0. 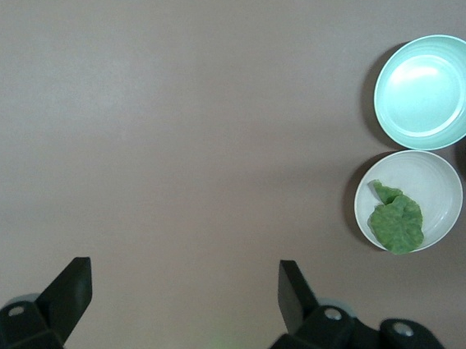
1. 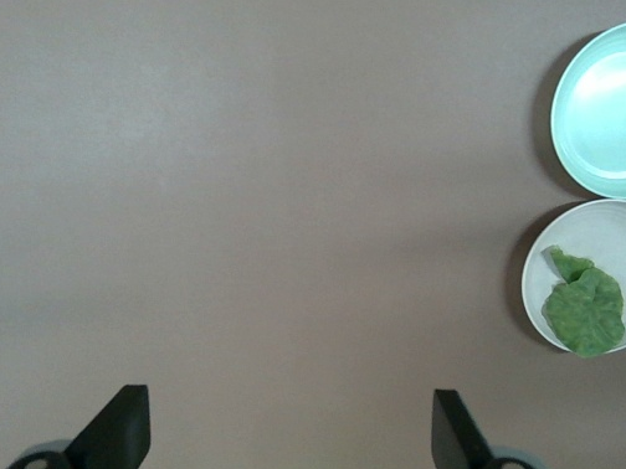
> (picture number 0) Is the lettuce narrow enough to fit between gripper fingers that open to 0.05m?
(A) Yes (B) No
(B) No
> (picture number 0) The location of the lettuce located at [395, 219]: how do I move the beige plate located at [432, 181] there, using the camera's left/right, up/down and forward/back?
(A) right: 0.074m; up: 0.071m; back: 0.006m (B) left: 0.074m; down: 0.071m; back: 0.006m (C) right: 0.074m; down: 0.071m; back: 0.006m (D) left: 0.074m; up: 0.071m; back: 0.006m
(B) left: 0.074m; down: 0.071m; back: 0.006m
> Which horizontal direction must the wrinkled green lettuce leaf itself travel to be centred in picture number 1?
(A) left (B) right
(A) left
